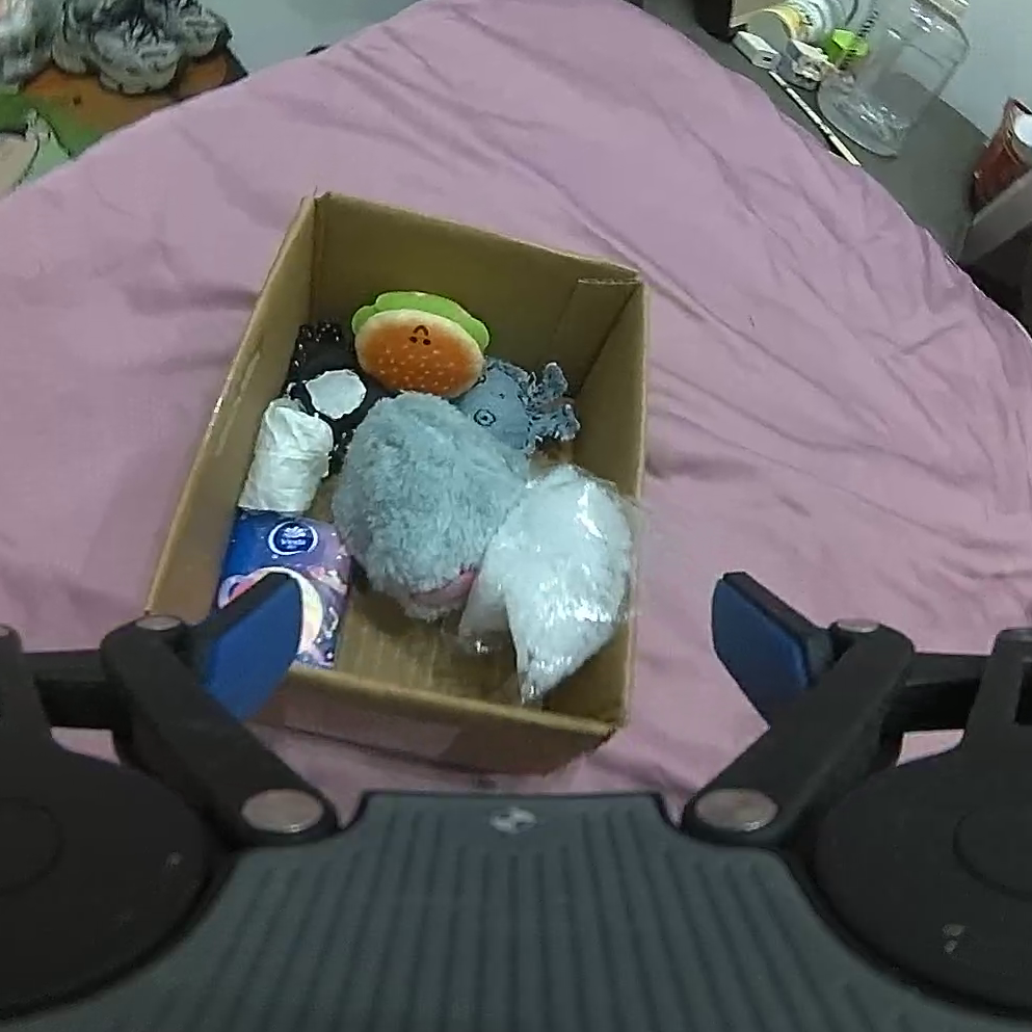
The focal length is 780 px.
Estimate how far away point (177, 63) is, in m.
1.056
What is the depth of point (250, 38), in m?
1.238
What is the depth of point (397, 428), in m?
0.280
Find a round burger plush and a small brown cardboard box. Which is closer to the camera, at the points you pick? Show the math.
Round burger plush: pixel (416, 342), depth ~ 34.1 cm
Small brown cardboard box: pixel (433, 713), depth ~ 22.2 cm
Comparison: 22.2 < 34.1
Answer: small brown cardboard box
